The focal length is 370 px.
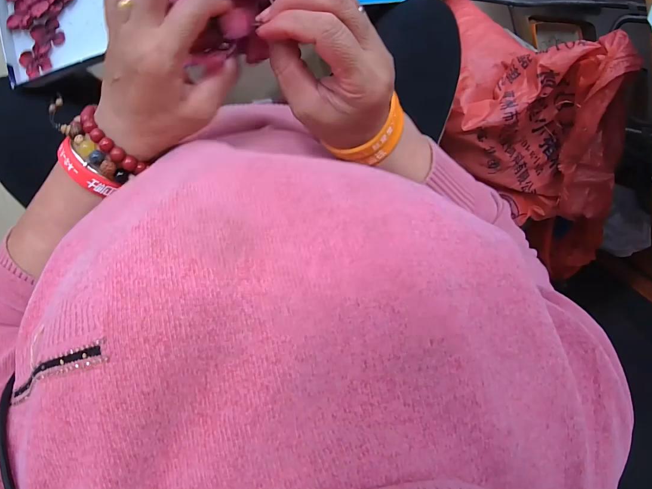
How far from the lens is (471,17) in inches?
25.90

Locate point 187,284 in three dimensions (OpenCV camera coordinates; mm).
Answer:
(-52, 16, 132)

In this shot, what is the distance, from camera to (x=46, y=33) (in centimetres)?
31.2

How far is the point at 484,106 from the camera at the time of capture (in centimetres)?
63.0

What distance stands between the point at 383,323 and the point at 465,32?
2.467 feet

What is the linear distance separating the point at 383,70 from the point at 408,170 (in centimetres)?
9.4

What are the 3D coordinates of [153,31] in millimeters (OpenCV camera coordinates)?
(-88, -117, 158)

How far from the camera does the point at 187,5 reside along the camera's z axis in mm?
161

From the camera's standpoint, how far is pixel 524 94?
1.872ft

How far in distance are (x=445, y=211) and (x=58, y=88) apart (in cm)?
49.5

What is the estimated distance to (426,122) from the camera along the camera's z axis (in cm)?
48.6

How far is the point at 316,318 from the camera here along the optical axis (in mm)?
141

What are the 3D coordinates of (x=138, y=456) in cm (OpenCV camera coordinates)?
(-6.0, 7.6, 10.0)

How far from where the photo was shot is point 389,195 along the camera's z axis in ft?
0.56

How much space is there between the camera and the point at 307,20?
16.3 cm
